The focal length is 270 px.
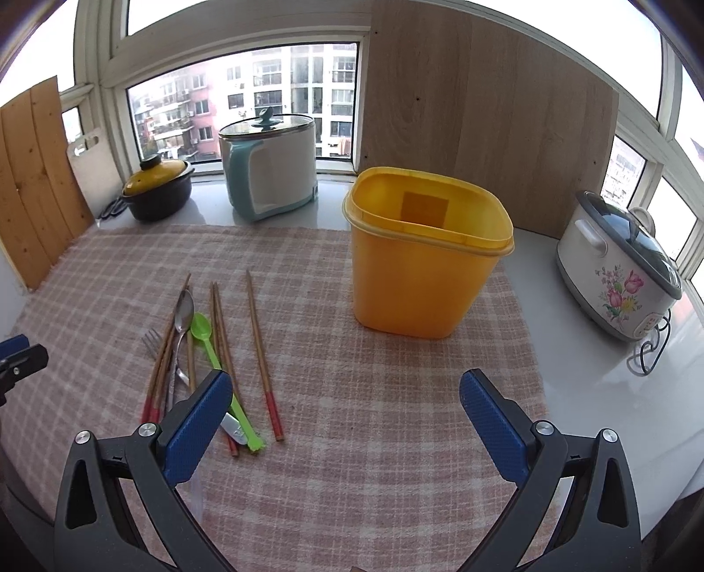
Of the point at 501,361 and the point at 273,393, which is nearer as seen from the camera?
the point at 273,393

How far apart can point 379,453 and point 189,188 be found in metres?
0.569

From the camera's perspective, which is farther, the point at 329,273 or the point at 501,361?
the point at 329,273

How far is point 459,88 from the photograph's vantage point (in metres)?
0.334

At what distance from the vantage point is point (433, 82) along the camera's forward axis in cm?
33.6

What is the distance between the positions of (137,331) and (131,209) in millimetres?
306

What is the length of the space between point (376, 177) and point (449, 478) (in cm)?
29.3

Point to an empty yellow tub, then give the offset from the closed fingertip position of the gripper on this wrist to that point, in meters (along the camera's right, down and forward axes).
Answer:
(423, 255), offset (0.055, -0.064, 0.064)

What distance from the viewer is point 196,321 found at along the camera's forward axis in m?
0.272

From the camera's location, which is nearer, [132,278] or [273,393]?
[273,393]

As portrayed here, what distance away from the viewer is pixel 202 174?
1.864 ft

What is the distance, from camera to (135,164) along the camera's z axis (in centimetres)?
54.5

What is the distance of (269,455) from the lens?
0.636 feet

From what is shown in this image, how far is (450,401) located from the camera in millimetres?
234

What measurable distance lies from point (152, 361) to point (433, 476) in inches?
12.20

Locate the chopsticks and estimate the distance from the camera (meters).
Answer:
[260,352], 0.261 meters

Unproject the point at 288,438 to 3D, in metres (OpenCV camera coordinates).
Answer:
(-0.051, 0.126, 0.206)

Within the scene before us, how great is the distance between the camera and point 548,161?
375 mm

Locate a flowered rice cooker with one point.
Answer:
[621, 277]

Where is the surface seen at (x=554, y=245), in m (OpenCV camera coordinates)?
(0.443, -0.101, 0.449)
